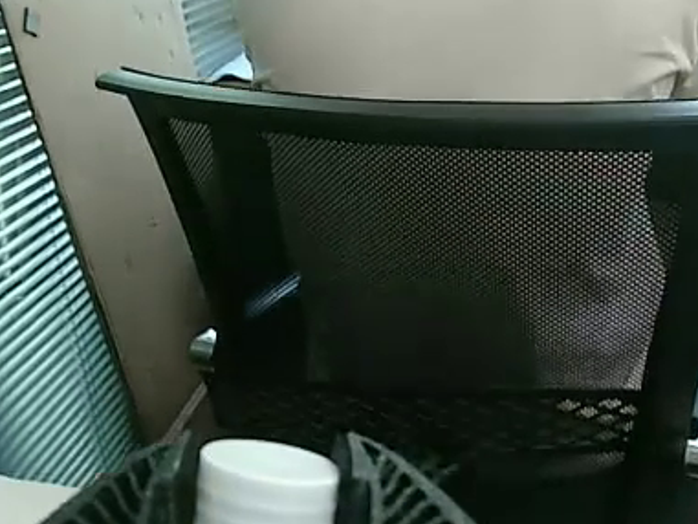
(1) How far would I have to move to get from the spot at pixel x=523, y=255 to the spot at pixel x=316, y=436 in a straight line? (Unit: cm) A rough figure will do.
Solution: ~28 cm
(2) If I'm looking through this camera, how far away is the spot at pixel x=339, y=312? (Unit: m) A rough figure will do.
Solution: ~0.76 m
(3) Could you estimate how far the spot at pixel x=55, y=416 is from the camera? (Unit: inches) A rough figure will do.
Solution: ~47 in
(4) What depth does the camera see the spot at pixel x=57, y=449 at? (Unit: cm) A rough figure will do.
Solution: ~121 cm
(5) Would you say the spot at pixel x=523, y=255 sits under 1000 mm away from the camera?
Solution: yes
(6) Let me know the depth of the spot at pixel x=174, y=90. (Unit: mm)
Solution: ~620 mm
